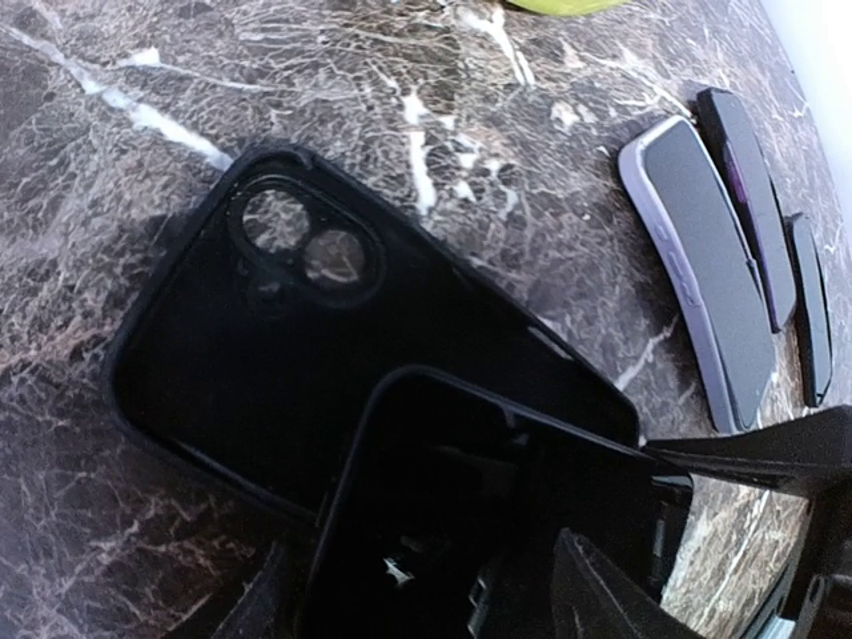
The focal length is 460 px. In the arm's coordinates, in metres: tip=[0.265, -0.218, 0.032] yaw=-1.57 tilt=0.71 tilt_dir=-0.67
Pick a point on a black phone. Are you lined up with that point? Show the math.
Black phone: at (812, 316)
Going straight down, the gripper lands at: (416, 557)
Gap right in the picture ≈ 0.336 m
Gap up in the picture ≈ 0.071 m
Picture right, in the arm's axes = (cos(yaw), sin(yaw)) = (cos(-1.57), sin(-1.57)) = (0.001, -1.000)
Picture up, in the arm's axes = (-sin(yaw), cos(yaw)) = (1.000, 0.001)
Move = gap right · picture right + gap up · picture up = 0.336 · (0.001, -1.000) + 0.071 · (1.000, 0.001) = (0.071, -0.336) m
Goal = tip + move = (0.265, -0.218) + (0.071, -0.336) = (0.336, -0.554) m
Distance to move = √(0.071² + (-0.336)²) = 0.343 m
Lined up (within 0.02 m)? 0.343 ≥ 0.02, so no
